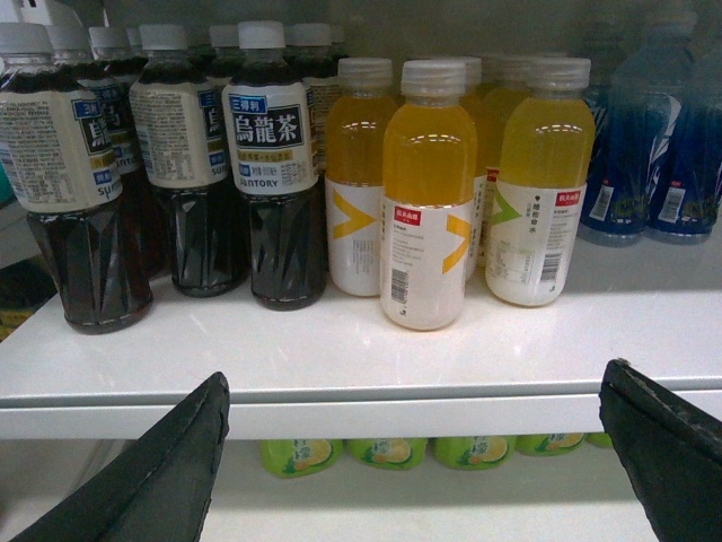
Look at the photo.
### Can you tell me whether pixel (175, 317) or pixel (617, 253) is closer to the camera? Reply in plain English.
Going with pixel (175, 317).

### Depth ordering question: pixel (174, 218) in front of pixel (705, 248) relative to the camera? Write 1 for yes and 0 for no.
1

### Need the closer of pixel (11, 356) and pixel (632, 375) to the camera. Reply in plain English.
That would be pixel (632, 375).

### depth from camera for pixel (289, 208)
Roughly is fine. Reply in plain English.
328 millimeters from the camera.

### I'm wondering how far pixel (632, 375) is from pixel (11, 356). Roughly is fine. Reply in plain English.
Around 383 millimeters.

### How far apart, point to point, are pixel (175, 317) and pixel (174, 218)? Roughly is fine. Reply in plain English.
Roughly 79 millimeters in a straight line.

